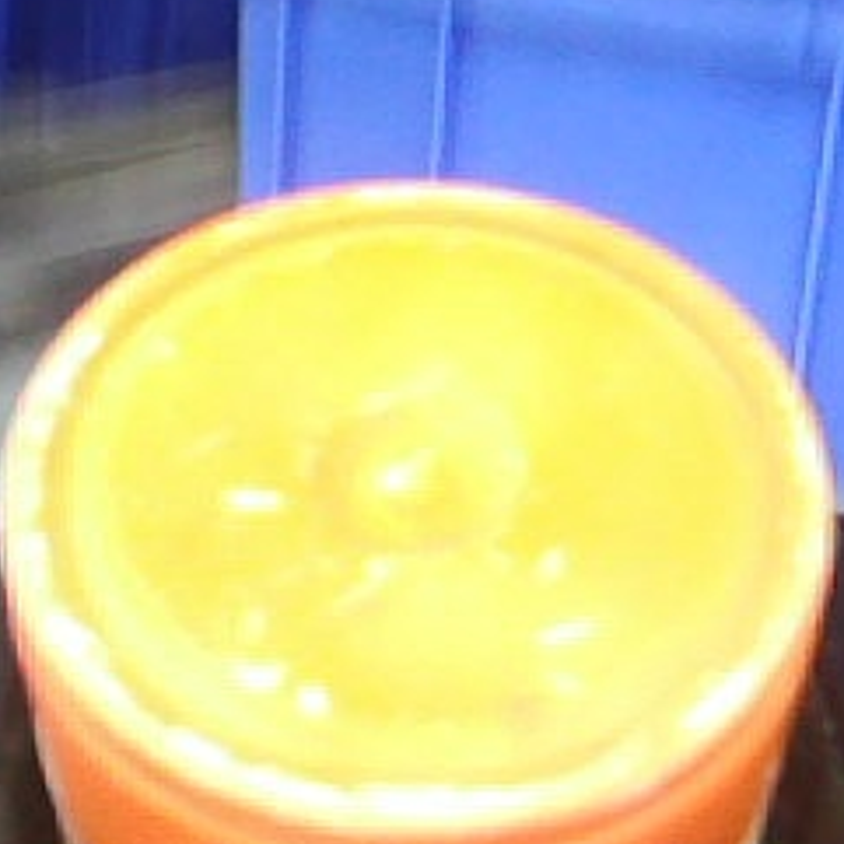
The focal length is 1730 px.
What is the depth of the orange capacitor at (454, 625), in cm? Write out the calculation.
Actual size ≈ 4.2 cm
Endpoints: (8, 625), (821, 625)
Apparent size = 821 - 8 = 813 px
Depth = focal length · actual size / apparent size = 1730 · 4.2 / 813 = 8.9 cm
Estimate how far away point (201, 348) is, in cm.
10.0
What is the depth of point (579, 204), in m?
0.579
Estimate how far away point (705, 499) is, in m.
0.094
